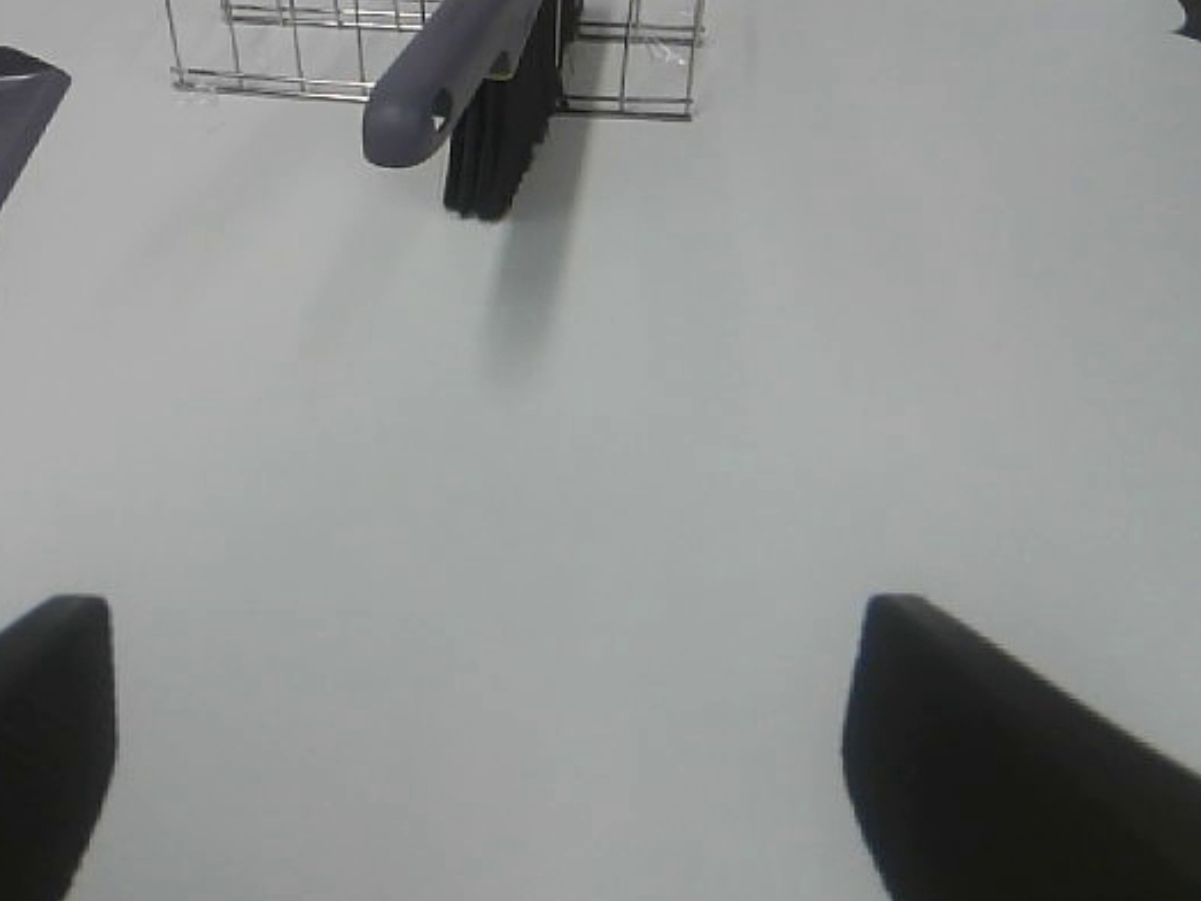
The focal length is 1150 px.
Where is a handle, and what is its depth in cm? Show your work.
Location: (474, 35)
Opposite edges: (443, 3), (515, 60)
Apparent size = √((515 − 443)² + (60 − 3)²) = 92 px
Real size ≈ 4.0 cm
Depth = focal length × real size / apparent size = 1150 × 4.0 / 92 = 50.0 cm
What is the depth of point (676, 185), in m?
0.587
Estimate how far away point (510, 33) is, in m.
0.501
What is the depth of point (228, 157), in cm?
61.2
